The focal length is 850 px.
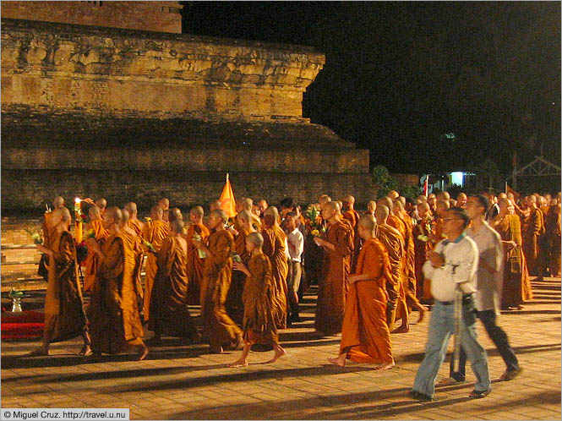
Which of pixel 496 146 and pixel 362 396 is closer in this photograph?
pixel 362 396

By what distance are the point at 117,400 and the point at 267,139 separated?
14.3 meters

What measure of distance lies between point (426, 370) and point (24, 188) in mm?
11748

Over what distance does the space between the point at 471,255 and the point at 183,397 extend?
9.17 feet

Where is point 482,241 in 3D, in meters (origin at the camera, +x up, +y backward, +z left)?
(-0.30, -8.30, -1.96)

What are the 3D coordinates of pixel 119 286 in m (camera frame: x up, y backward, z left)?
(-0.84, -9.53, 1.80)

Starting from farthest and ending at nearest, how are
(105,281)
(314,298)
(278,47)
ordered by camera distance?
1. (278,47)
2. (314,298)
3. (105,281)

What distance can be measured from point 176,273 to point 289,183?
10194 millimetres

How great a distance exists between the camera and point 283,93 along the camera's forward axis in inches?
890

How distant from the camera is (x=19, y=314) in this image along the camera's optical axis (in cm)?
1155

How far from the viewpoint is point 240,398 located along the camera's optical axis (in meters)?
7.48

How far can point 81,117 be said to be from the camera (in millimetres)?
19094

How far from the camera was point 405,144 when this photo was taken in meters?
32.7

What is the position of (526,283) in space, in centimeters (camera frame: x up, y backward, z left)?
(-120, -1406, -403)

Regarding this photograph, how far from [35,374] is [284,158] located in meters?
13.2

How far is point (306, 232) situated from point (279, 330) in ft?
12.1

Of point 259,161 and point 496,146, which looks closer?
point 259,161

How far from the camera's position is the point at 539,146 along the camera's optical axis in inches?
1401

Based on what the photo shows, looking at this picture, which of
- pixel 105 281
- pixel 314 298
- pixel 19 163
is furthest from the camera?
pixel 19 163

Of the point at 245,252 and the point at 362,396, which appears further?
the point at 245,252

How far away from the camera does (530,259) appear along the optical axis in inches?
725

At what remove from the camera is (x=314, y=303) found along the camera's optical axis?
14.5 metres

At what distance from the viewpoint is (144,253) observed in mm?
10898
